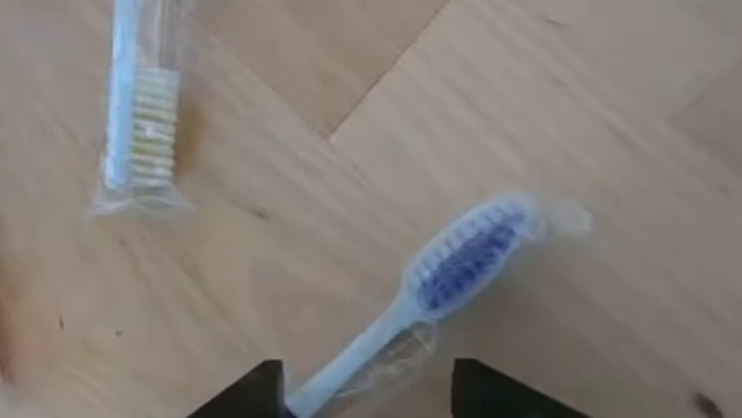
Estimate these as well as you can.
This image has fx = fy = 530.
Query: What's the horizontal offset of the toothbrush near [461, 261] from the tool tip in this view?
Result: Best guess: 1.8 cm right.
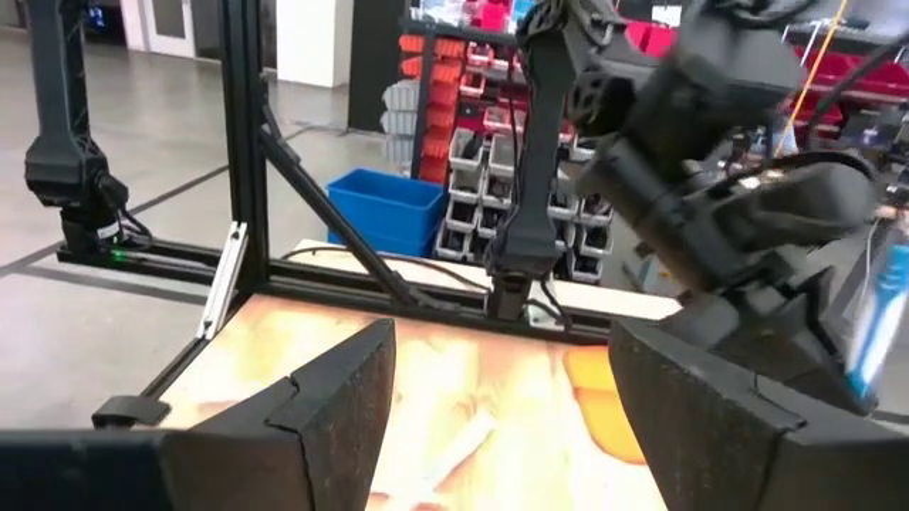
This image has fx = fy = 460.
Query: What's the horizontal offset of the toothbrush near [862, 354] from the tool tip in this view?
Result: Best guess: 21.2 cm right.
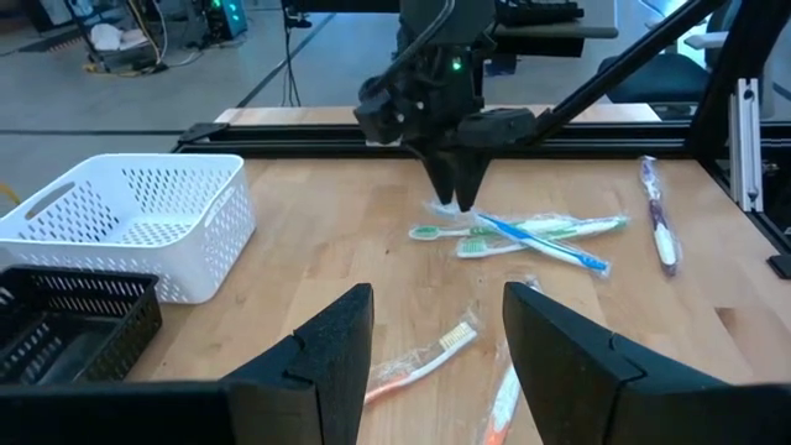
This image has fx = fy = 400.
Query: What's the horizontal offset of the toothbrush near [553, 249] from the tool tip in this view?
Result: Best guess: 14.4 cm right.
